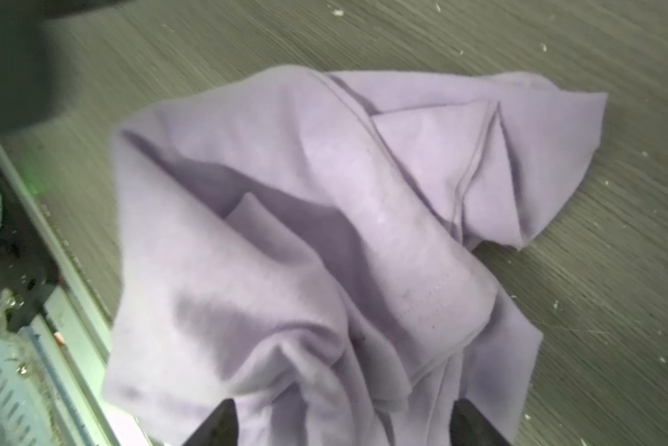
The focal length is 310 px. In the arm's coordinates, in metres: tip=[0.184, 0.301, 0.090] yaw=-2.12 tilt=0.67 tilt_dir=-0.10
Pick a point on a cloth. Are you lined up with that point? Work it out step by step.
Cloth: at (313, 193)
Spot straight below the gripper: (390, 356)
Error right in the image: about -0.017 m
Error up in the image: about 0.070 m
Image right, in the arm's axes = (cos(yaw), sin(yaw)) = (cos(-2.12), sin(-2.12)) = (-0.522, -0.853)
Image up, in the arm's axes = (-sin(yaw), cos(yaw)) = (0.853, -0.522)
Move = error right * image right + error up * image up = -0.017 * (-0.522, -0.853) + 0.070 * (0.853, -0.522) = (0.069, -0.022) m
Target = tip + move = (0.184, 0.301) + (0.069, -0.022) = (0.253, 0.279) m
Length of the move = sqrt(0.069^2 + (-0.022)^2) = 0.072 m
Lined up (within 0.02 m)? 0.072 >= 0.02, so no
